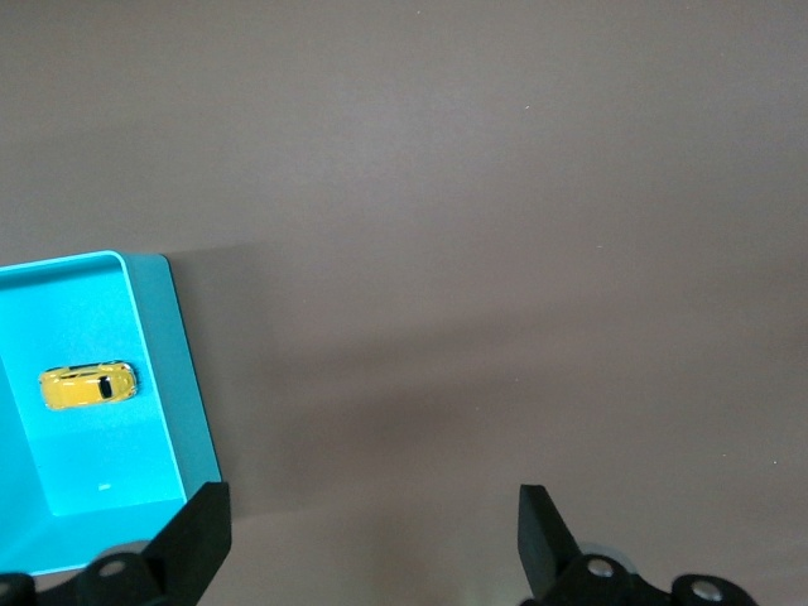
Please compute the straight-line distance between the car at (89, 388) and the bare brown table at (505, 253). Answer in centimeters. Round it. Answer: 50 cm
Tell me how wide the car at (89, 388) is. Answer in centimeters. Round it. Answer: 5 cm
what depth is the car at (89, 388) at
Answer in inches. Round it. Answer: 22 in
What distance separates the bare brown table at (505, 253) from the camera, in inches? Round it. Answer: 22 in
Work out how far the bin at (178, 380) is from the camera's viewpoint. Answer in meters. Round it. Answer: 0.54 m
